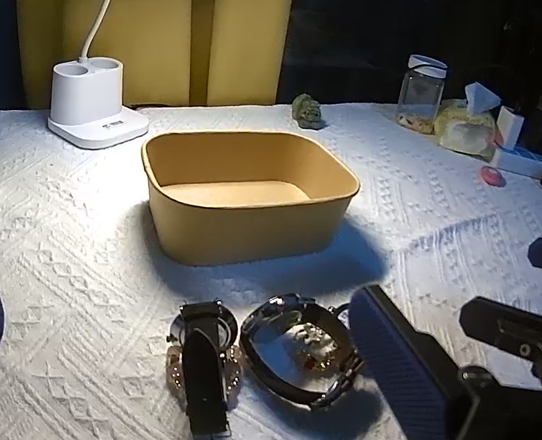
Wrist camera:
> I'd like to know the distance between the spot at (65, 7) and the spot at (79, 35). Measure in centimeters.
4.1
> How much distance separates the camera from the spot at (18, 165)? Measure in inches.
13.2
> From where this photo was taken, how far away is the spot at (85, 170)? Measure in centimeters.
35.7
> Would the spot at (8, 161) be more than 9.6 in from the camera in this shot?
Yep
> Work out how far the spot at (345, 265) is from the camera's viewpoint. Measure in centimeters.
32.5
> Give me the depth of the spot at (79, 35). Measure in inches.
16.2
